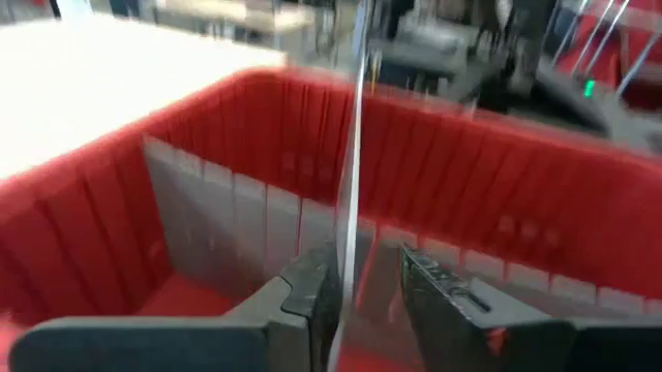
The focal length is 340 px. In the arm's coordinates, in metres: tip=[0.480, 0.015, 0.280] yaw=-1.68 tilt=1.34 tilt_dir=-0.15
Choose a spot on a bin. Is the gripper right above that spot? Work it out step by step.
Bin: at (155, 222)
Spot straight below the gripper: below the image
Offset right in the image: about -0.161 m
Offset up in the image: about 0.172 m
Image right, in the arm's axes = (cos(yaw), sin(yaw)) = (cos(-1.68), sin(-1.68)) = (-0.109, -0.994)
Image up, in the arm's axes = (-sin(yaw), cos(yaw)) = (0.994, -0.109)
Move = offset right * image right + offset up * image up = -0.161 * (-0.109, -0.994) + 0.172 * (0.994, -0.109) = (0.189, 0.141) m
New position = tip + move = (0.480, 0.015) + (0.189, 0.141) = (0.669, 0.156) m
Length of the move = sqrt(0.189^2 + 0.141^2) = 0.236 m
Lined up (within 0.02 m)? 0.236 >= 0.02, so no
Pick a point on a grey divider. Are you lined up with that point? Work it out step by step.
Grey divider: at (283, 225)
Spot straight below the gripper: below the image
Offset right in the image: about -0.035 m
Offset up in the image: about 0.136 m
Image right, in the arm's axes = (cos(yaw), sin(yaw)) = (cos(-1.68), sin(-1.68)) = (-0.109, -0.994)
Image up, in the arm's axes = (-sin(yaw), cos(yaw)) = (0.994, -0.109)
Move = offset right * image right + offset up * image up = -0.035 * (-0.109, -0.994) + 0.136 * (0.994, -0.109) = (0.139, 0.020) m
New position = tip + move = (0.480, 0.015) + (0.139, 0.020) = (0.619, 0.035) m
Length of the move = sqrt(0.139^2 + 0.020^2) = 0.140 m
Lined up (within 0.02 m)? 0.140 >= 0.02, so no
